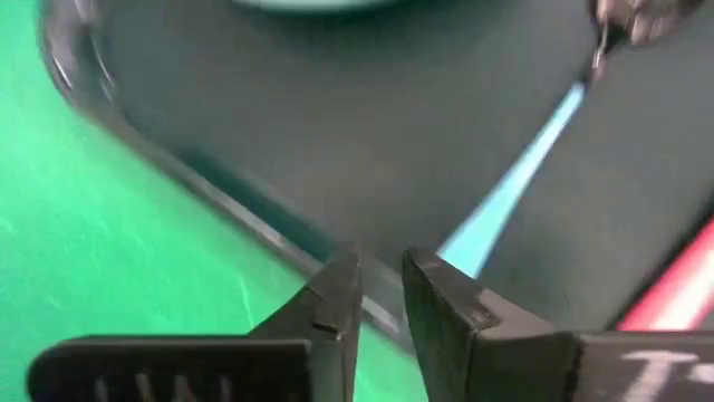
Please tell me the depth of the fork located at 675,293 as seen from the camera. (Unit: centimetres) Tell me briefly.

14.9 centimeters, roughly.

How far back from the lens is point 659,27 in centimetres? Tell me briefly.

16.0 centimeters or so.

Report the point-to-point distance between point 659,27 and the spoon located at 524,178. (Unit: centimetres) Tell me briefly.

I get 8.7 centimeters.

